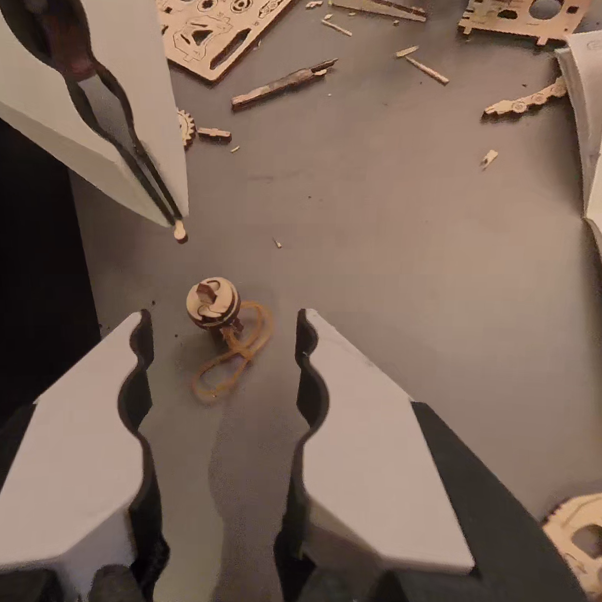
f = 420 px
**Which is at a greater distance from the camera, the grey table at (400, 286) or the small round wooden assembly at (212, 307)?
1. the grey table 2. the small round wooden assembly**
1

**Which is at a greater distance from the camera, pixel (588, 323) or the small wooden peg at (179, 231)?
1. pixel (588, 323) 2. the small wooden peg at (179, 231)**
1

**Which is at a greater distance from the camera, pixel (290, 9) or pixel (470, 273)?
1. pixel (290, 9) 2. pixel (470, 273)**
1

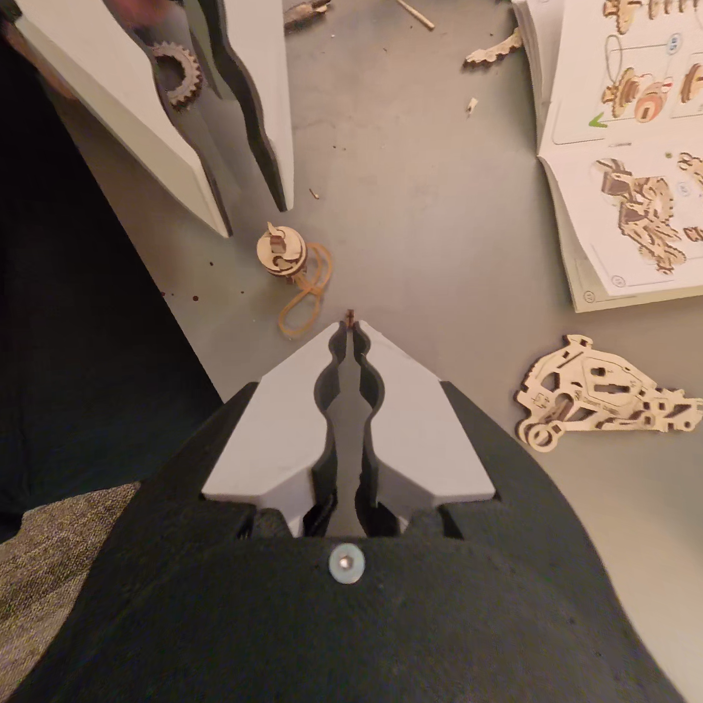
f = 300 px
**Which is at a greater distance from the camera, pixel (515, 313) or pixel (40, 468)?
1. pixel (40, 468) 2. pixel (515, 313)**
1

